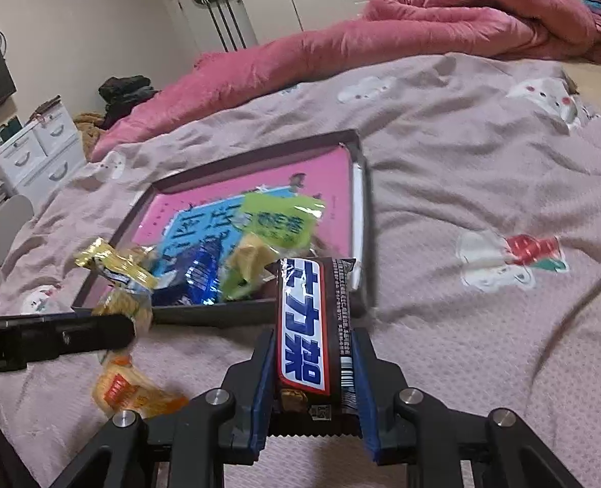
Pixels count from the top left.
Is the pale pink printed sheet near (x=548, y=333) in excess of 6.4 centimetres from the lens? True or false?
true
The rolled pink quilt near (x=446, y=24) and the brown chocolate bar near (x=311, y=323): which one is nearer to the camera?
the brown chocolate bar
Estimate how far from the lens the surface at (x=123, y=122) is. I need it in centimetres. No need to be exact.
78 centimetres
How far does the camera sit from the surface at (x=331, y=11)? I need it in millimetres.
1996 millimetres
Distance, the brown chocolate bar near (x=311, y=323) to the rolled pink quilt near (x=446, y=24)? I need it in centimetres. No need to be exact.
82 centimetres
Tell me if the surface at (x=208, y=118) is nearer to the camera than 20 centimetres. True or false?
false
